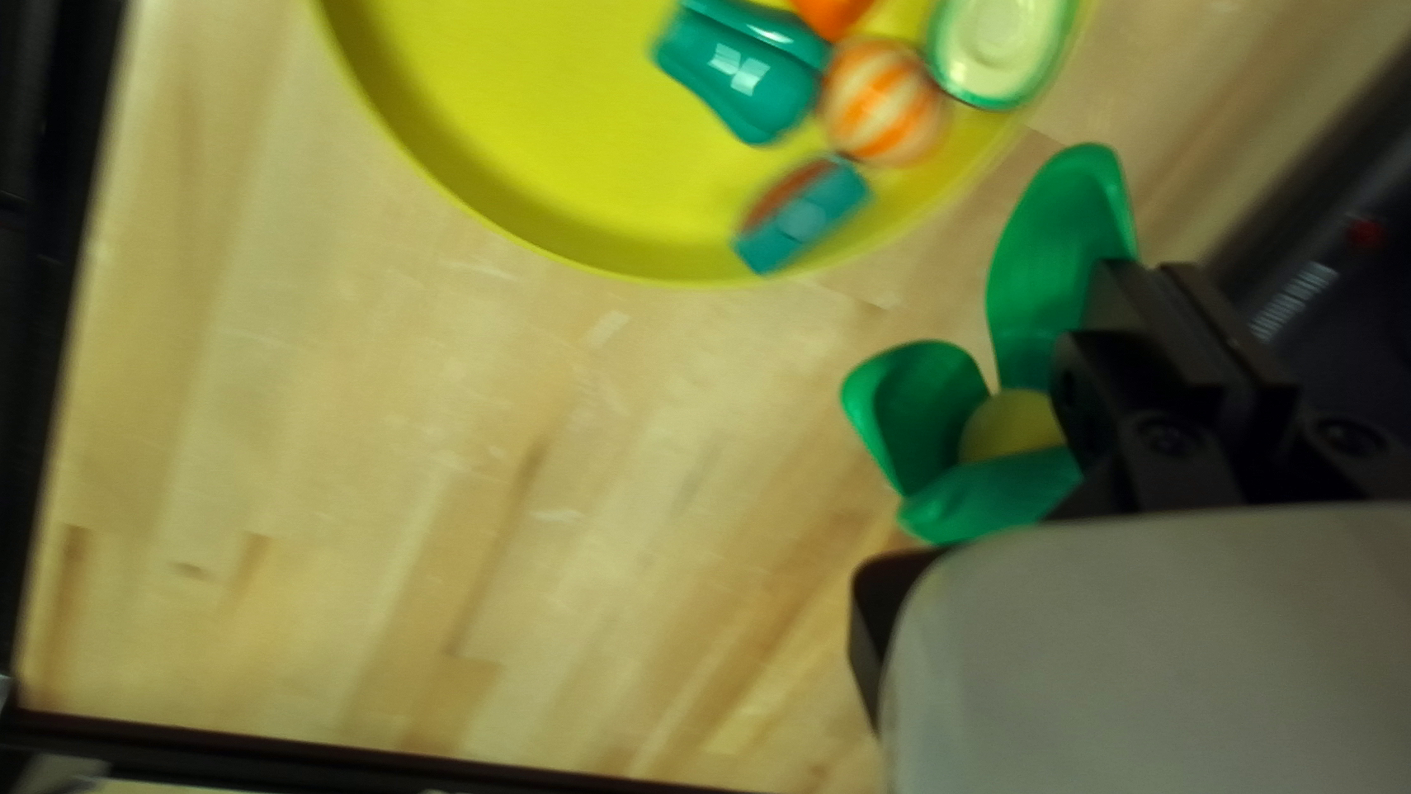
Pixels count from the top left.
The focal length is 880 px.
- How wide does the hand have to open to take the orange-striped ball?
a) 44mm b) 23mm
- a
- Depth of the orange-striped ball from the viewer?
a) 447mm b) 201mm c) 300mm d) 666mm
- c
